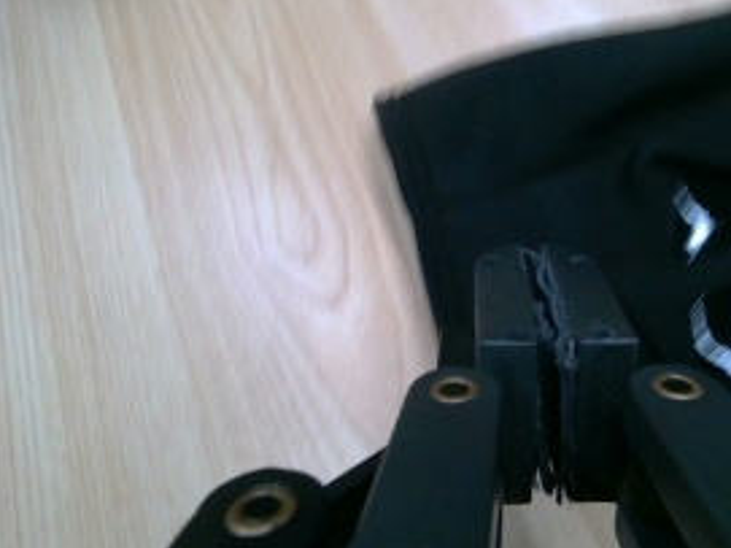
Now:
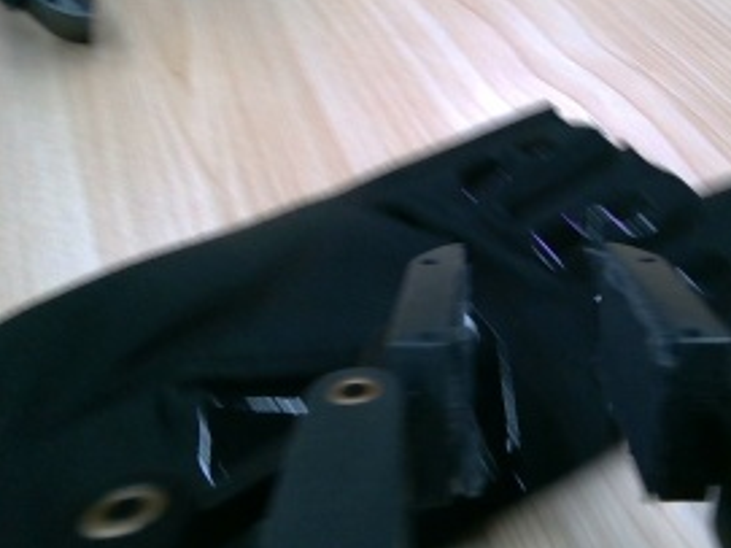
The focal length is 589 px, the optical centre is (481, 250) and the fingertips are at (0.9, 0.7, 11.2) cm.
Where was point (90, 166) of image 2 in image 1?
[124, 80]
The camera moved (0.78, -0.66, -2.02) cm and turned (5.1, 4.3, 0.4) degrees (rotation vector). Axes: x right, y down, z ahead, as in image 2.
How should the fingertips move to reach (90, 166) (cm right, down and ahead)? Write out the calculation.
In image 1: (124, 80)
Lens distortion: small
Without the rotation = (124, 80) rotated by (-5.1, -4.3, -0.4) degrees = (68, 131)
Disparity in y = 131 - 166 = -35 px
Pixels from centre = 131 - 250 = -119 px
Depth = (focal length · move down - pixels from centre · move ahead) / disparity = (589 · (-0.66) - (-119) · (-2.02)) / (-35) = (-388.74 - 240.38) / (-35) = -629.12 / (-35) = 18.0 cm
Right of the camera ≈ -12.1 cm
Down from the camera ≈ -2.6 cm
From the fingertips = (right, down, depth) - fingertips = (-12.1, -2.6, 18.0) - (0.9, 0.7, 11.2) = (-13.0, -3.3, 6.8) cm
If I closed now, would that point be between the fingertips? no
